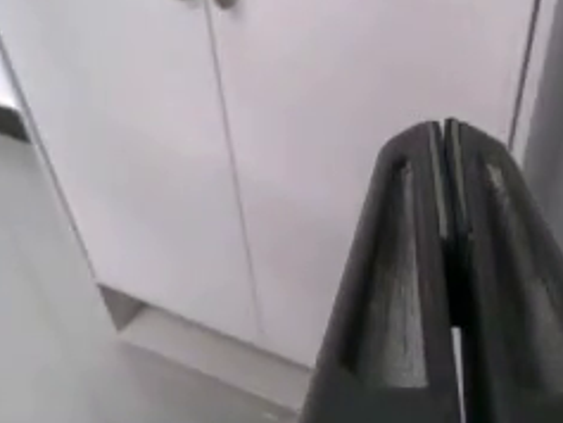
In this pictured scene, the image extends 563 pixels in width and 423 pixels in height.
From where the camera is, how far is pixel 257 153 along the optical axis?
0.79m

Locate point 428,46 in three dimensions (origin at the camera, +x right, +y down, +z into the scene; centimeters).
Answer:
(11.5, -13.0, 59.3)

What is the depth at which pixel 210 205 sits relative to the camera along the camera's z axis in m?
0.91

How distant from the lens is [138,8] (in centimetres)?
71.7

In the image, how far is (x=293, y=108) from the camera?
2.350 ft

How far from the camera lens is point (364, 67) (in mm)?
640

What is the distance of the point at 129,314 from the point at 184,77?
2.012 ft

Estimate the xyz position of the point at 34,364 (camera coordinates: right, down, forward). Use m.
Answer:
(-0.376, 0.236, 1.266)

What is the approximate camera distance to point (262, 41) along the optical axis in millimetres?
674

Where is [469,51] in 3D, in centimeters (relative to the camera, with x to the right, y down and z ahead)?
(14.4, -12.3, 57.7)

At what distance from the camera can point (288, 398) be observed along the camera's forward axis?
1162 mm

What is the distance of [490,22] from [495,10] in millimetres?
11

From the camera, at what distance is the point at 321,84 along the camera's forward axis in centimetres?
67.9

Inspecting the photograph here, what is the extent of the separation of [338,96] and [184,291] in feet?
1.64

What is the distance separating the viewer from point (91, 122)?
88.5cm
